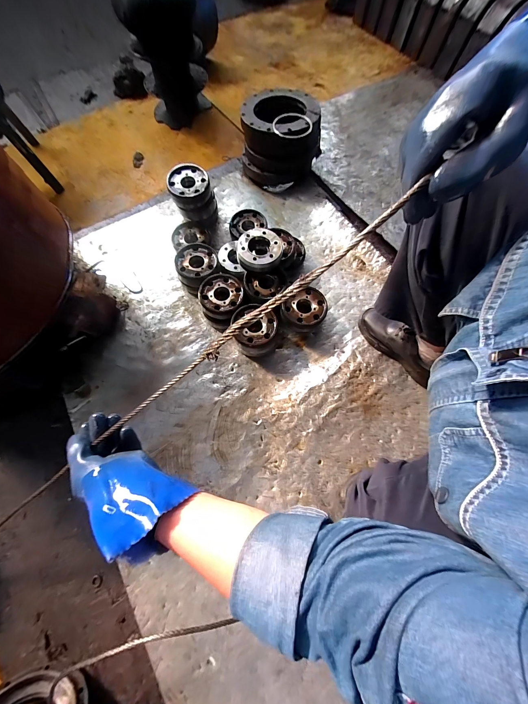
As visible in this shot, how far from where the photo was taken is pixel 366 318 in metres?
0.659

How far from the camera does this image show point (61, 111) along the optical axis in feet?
3.232

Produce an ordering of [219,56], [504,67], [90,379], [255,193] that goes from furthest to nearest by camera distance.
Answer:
[219,56], [255,193], [90,379], [504,67]

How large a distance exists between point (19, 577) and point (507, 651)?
80.4 cm

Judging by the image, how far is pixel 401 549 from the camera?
17.9cm

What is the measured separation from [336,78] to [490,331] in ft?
3.709

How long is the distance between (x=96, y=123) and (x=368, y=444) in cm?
145.4

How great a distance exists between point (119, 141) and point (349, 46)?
2.850 feet

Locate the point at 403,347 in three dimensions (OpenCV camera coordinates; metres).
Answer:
(0.342, -0.008, 0.597)

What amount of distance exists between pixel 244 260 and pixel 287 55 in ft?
2.971

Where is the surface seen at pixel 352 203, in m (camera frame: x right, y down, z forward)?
(0.285, -0.477, 0.803)

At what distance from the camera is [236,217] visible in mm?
761

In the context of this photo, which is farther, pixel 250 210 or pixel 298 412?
pixel 250 210

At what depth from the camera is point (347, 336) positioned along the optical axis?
2.271ft

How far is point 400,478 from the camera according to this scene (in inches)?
11.33

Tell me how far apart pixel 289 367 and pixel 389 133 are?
35.01 inches

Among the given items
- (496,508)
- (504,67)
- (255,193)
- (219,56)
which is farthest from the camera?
(219,56)

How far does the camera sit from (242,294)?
64.1 centimetres

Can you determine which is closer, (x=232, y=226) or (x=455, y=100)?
(x=455, y=100)

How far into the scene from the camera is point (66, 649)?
0.440 meters

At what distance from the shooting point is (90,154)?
885 mm

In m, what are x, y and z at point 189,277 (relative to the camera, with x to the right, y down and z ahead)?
(-0.200, -0.197, 0.646)

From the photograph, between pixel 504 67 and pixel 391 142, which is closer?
pixel 504 67
